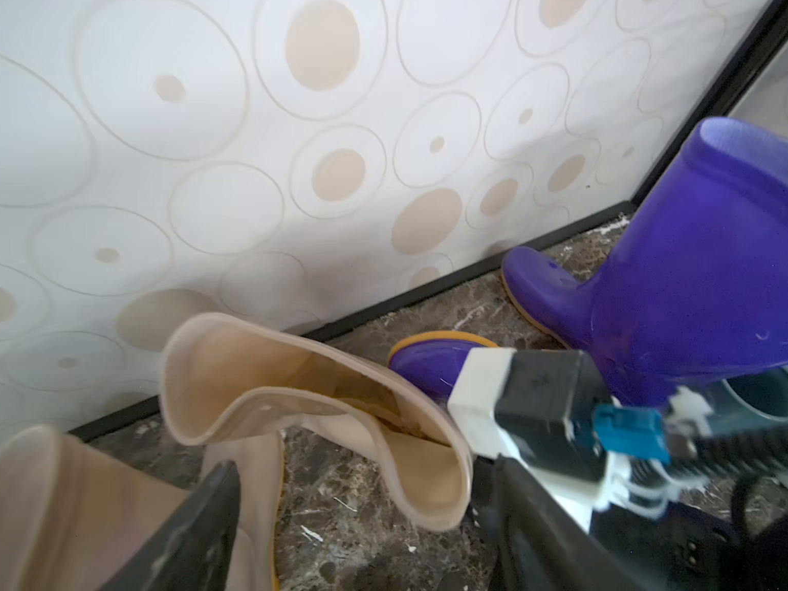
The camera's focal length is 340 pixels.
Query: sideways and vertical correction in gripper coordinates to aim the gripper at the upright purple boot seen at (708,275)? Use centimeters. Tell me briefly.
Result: Go 26.0 centimeters to the right and 2.4 centimeters down.
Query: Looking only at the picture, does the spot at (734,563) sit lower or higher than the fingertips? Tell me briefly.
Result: The spot at (734,563) is lower in the picture.
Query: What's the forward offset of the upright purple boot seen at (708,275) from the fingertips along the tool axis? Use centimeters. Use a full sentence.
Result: Depth-wise, along the approach, the upright purple boot lies in front of the fingers by 17.2 centimeters.
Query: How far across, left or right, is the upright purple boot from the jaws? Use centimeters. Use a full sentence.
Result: Measured left/right from the fingertips, the upright purple boot sits 26.0 centimeters to the right.
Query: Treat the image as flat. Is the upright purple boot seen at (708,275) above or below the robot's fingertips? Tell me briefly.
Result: In the image, the upright purple boot seen at (708,275) is above the robot's fingertips.
